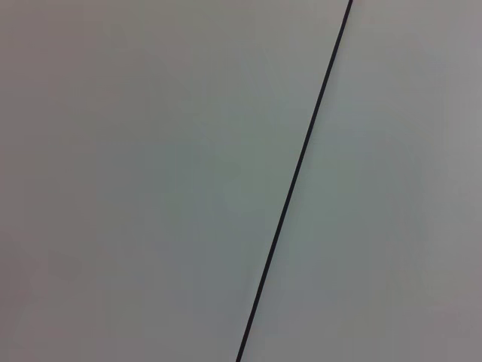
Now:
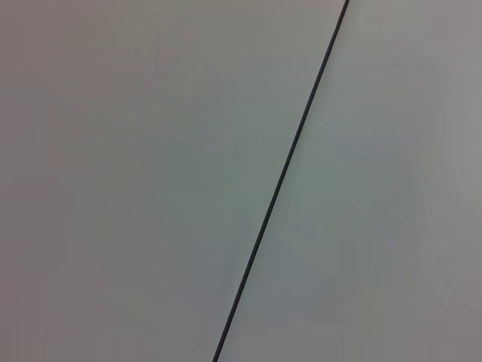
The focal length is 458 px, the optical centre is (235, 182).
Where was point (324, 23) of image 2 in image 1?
[331, 25]
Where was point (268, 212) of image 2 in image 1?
[283, 217]
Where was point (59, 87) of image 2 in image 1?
[69, 99]
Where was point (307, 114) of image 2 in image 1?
[317, 117]
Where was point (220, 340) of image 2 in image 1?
[241, 347]
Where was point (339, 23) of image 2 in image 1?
[345, 23]
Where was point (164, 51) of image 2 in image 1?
[172, 59]
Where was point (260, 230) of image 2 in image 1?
[275, 235]
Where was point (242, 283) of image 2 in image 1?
[260, 289]
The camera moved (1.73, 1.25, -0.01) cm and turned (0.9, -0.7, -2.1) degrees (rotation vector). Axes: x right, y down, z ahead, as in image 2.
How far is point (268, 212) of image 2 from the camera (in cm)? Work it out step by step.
In image 1: (283, 217)
Lens distortion: small
With the camera's turn undone = (283, 217) rotated by (-0.9, 0.7, 2.1) degrees = (287, 226)
Disparity in x = 287 − 268 = 19 px
Pixels from centre = 287 − 235 = 52 px
Depth = (focal length × move right − pixels from centre × move ahead) ÷ disparity = (458 × 1.73 − 52 × (-0.01)) ÷ 19 = (792.34 − (-0.52)) ÷ 19 = 792.86 ÷ 19 = 41.7 cm
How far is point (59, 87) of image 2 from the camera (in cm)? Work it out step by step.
In image 1: (69, 99)
Lens distortion: small
With the camera's turn undone = (69, 99) rotated by (-0.9, 0.7, 2.1) degrees = (79, 101)
Disparity in x = 79 − 59 = 20 px
Pixels from centre = 79 − 235 = -156 px
Depth = (focal length × move right − pixels from centre × move ahead) ÷ disparity = (458 × 1.73 − (-156) × (-0.01)) ÷ 20 = (792.34 − 1.56) ÷ 20 = 790.78 ÷ 20 = 39.5 cm
